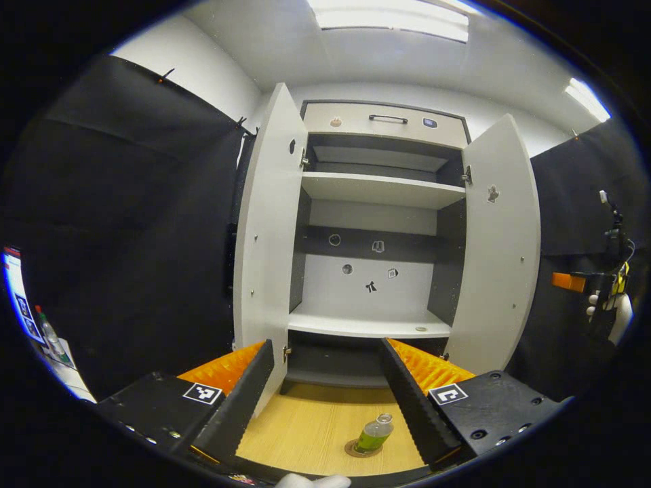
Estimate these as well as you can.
The camera's distance to the cabinet seen at (x=380, y=230) comes out to 79.1 centimeters.
Of the handle seen at (x=388, y=118) and the point at (x=423, y=377), the one sitting further away is the handle seen at (x=388, y=118).
Looking through the camera, the point at (x=214, y=349) is about 101.6 centimeters away.
The distance of the handle seen at (x=388, y=118) from the cabinet seen at (x=380, y=230) is about 45.0 centimeters.
Seen from the camera, the point at (x=265, y=272) lies at a depth of 38.5 centimeters.
